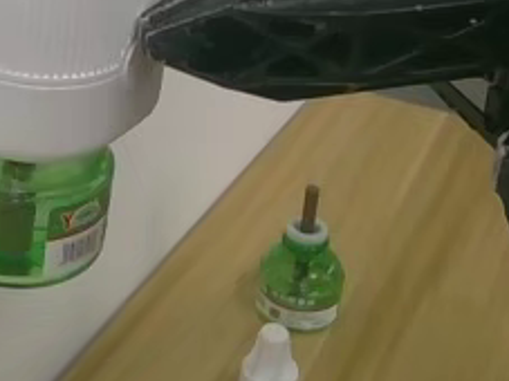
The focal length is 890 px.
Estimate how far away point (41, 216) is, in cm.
19.1
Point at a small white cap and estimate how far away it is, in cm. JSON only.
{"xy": [267, 373], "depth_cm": 39.8}
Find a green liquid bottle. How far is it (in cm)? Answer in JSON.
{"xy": [21, 209], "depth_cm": 19.0}
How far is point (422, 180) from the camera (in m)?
0.57
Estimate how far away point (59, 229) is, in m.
0.19
